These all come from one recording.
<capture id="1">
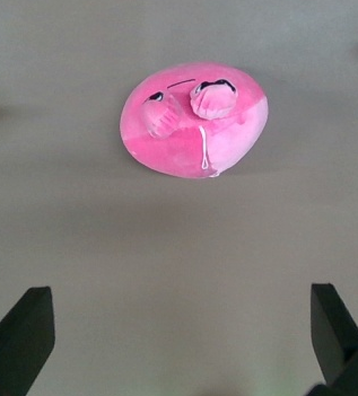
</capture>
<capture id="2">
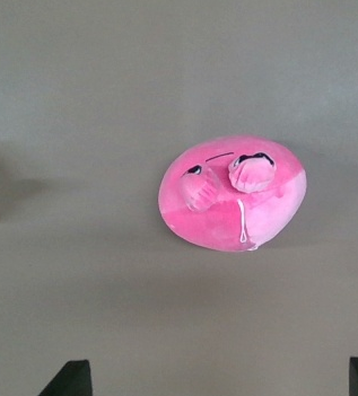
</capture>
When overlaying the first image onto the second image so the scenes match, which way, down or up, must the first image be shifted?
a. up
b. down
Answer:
b
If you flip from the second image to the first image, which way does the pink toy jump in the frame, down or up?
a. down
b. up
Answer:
b
